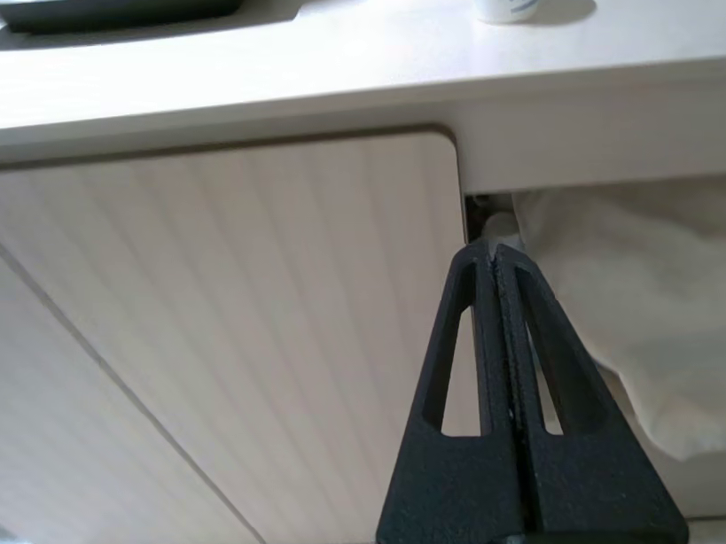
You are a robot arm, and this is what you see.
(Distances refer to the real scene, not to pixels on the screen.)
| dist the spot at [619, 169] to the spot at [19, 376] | 67.5 centimeters |
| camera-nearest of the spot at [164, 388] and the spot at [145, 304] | the spot at [145, 304] |
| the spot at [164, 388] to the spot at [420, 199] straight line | 40.5 centimeters |
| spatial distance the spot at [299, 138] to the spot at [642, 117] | 25.6 centimeters |
